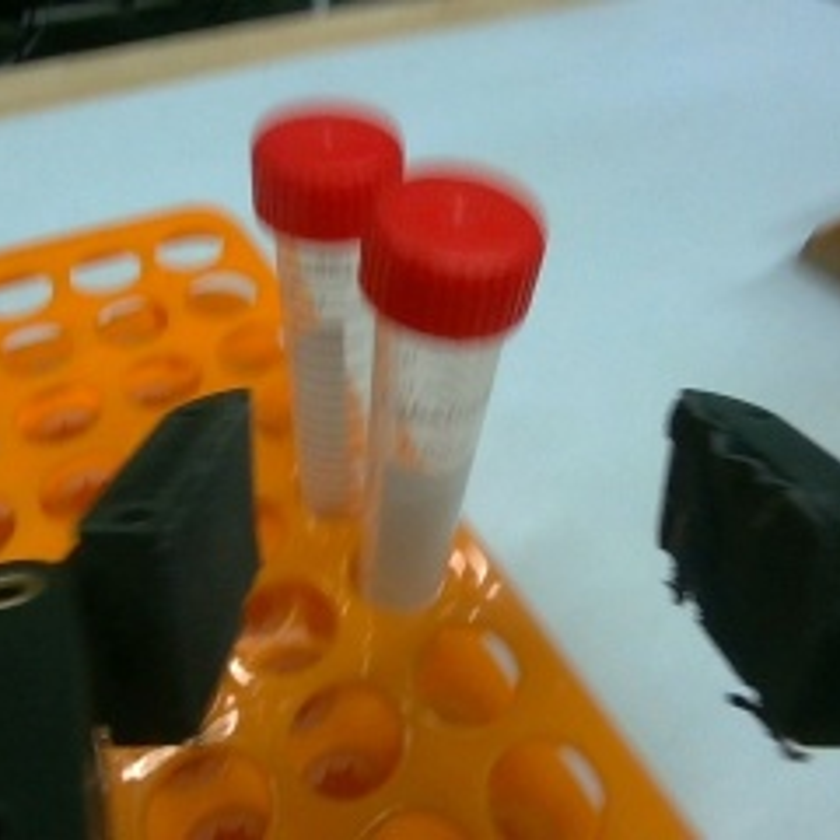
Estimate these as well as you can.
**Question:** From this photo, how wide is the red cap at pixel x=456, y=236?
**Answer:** 0.019 metres

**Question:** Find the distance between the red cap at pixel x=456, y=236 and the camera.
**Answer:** 0.083 metres

